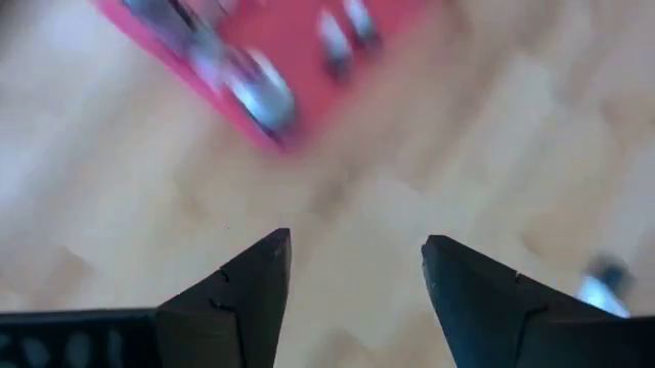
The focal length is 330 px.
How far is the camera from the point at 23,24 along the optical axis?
30.8cm

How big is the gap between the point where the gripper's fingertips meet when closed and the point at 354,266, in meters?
0.183

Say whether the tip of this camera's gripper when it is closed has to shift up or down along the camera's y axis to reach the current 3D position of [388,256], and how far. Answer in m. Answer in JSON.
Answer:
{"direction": "down", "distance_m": 0.041}

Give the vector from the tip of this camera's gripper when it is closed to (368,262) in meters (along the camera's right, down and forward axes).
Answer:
(0.023, 0.046, 0.177)

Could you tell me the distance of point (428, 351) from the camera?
0.278m

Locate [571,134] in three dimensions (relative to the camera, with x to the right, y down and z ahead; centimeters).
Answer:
(22.4, -4.9, 30.4)

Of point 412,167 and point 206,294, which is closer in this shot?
point 206,294

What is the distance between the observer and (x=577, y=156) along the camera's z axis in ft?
0.988

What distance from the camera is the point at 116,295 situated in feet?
0.919

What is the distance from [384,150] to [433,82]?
0.267ft

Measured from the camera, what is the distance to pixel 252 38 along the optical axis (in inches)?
12.27

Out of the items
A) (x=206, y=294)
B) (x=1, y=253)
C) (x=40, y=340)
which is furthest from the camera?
(x=1, y=253)

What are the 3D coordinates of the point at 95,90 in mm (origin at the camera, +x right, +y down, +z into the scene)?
(-216, -89, 302)

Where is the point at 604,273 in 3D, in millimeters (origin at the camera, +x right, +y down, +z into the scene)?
(241, 76, 287)

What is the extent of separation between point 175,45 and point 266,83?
0.081 metres

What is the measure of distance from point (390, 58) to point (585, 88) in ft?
0.615

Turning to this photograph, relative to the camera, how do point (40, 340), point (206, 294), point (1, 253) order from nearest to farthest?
point (40, 340), point (206, 294), point (1, 253)

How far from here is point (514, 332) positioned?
0.064 metres

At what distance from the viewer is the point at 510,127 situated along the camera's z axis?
0.304 meters

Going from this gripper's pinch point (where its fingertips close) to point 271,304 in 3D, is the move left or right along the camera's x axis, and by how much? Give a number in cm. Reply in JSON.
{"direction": "left", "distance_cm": 2.4}

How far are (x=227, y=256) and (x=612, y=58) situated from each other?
0.404 meters

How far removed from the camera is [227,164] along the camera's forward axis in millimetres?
296

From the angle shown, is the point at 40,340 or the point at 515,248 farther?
the point at 515,248

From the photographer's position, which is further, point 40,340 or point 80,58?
point 80,58

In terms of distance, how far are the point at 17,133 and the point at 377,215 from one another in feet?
1.086

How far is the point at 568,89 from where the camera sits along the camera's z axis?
1.016ft
